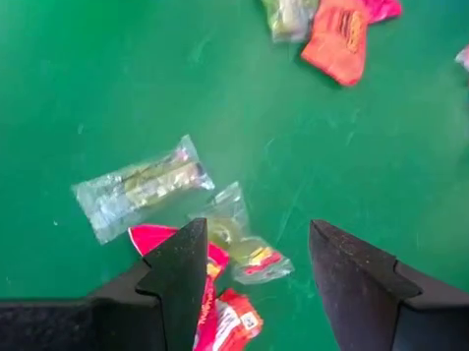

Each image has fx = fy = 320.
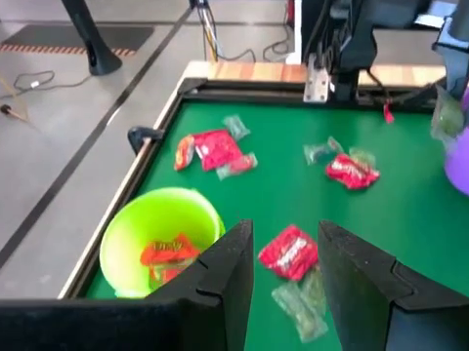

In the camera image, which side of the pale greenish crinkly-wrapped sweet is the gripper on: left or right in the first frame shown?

right

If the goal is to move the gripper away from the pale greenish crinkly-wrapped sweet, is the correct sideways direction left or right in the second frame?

left

